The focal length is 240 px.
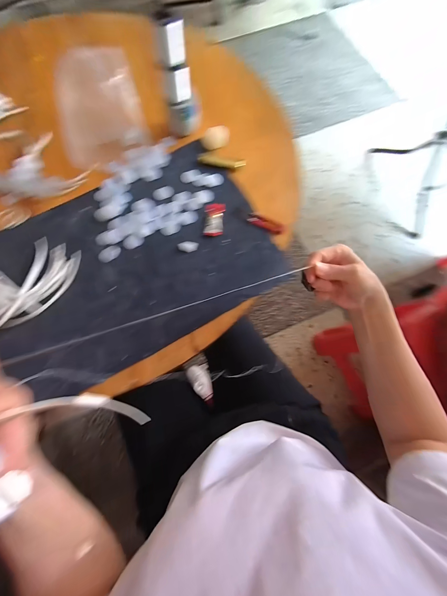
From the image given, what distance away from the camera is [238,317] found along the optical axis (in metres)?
0.400

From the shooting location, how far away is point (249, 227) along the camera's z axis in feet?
1.459

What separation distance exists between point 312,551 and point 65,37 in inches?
39.84

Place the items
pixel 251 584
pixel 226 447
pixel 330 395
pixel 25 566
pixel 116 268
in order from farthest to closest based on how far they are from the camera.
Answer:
pixel 330 395 → pixel 116 268 → pixel 226 447 → pixel 25 566 → pixel 251 584

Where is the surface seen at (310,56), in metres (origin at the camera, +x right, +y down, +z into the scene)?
(0.583, -1.613, 1.590)

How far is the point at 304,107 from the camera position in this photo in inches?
62.12

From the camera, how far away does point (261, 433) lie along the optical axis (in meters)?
0.373

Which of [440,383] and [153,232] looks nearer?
[153,232]

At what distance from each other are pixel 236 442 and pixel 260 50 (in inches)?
93.09

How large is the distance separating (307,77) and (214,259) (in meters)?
1.907

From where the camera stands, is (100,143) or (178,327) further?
(100,143)

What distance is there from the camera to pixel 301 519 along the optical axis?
187mm

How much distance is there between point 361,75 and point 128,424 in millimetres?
2130

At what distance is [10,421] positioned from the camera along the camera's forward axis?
0.188 metres

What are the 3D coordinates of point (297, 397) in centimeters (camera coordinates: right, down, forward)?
(15.9, 21.4, 51.3)

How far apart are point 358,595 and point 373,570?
0.019m

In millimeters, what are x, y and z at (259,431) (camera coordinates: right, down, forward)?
(56, 212, 377)

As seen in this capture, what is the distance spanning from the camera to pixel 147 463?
1.467ft

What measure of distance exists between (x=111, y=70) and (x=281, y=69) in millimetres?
1716

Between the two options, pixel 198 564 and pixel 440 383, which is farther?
pixel 440 383

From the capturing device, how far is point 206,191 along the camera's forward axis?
0.467 metres

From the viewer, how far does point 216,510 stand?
0.209 m

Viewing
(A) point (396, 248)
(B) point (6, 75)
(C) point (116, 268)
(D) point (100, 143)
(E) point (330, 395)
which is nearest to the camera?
(C) point (116, 268)
